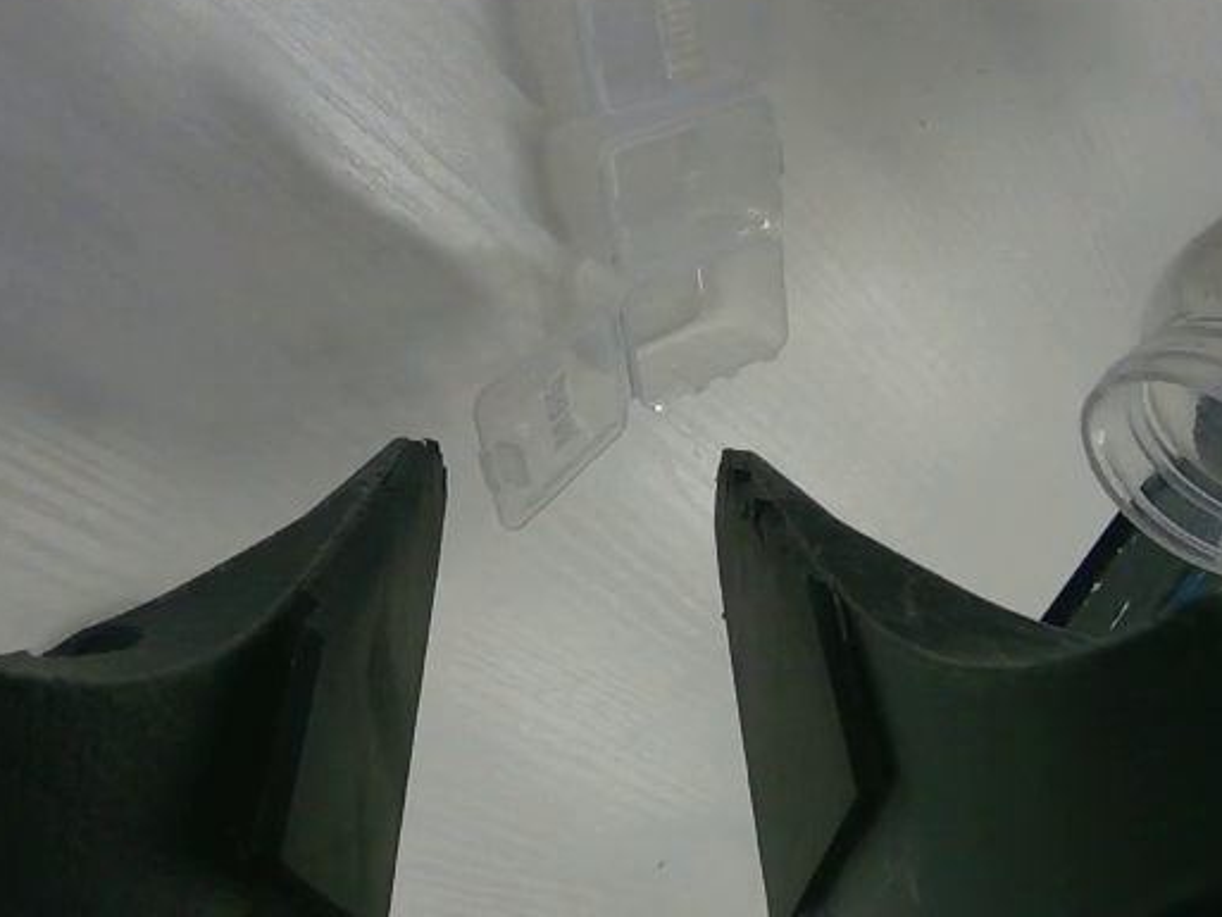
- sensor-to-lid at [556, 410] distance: 20.0 cm
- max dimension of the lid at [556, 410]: 4.1 cm
